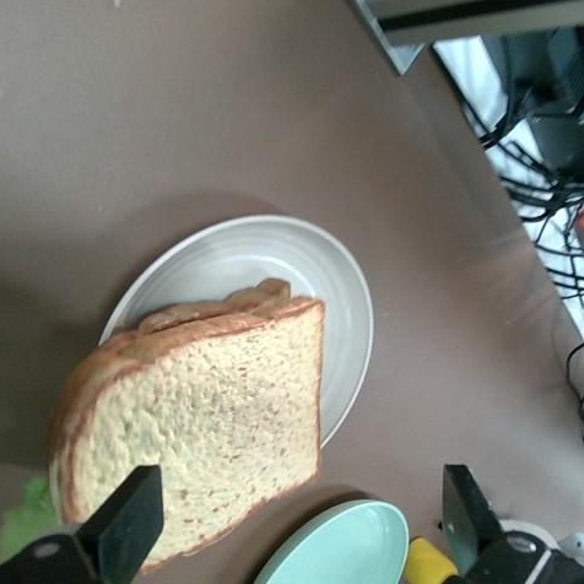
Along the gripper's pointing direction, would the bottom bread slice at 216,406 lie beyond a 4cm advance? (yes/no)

Yes.

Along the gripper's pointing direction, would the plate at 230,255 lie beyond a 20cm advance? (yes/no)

No.

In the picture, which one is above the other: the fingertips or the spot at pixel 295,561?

The fingertips.

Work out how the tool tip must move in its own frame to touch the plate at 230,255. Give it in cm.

5.5cm to the left, 7.5cm up, 13.8cm forward.

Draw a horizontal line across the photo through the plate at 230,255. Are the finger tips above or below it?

Below.

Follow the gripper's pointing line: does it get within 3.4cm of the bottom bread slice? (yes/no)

No.

